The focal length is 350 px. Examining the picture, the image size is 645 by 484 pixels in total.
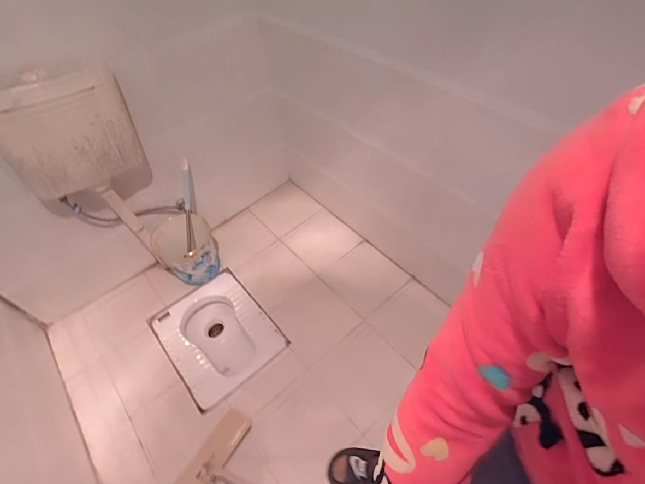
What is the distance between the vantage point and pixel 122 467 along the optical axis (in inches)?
49.53

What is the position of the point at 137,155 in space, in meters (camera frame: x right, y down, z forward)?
(-0.708, -0.329, 1.349)

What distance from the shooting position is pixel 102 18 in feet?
3.691

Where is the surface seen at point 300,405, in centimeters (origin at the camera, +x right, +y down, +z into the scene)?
(-8.5, 62.2, 134.0)

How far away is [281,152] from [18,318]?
1392mm

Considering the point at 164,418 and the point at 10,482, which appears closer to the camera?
the point at 10,482

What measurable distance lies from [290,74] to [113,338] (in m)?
1.401

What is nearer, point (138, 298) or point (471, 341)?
point (471, 341)

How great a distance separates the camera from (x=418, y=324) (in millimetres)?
1537

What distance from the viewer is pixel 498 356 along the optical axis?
0.293 metres

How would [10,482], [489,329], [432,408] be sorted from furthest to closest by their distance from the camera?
[10,482] → [432,408] → [489,329]

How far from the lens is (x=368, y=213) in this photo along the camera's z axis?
5.870ft

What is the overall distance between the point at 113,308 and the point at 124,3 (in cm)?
131.5

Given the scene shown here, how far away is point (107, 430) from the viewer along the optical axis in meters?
1.337

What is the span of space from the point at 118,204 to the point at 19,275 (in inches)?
21.81

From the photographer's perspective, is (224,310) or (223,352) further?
(224,310)

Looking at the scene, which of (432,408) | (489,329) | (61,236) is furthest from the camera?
(61,236)

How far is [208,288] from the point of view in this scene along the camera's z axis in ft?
5.792

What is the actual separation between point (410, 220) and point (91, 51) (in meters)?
1.321

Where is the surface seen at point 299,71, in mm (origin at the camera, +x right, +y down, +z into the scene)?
(-93, -689, 1425)

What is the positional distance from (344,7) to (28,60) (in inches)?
40.49

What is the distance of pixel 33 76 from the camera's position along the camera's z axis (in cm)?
106.6

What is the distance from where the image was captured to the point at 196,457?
1236 millimetres
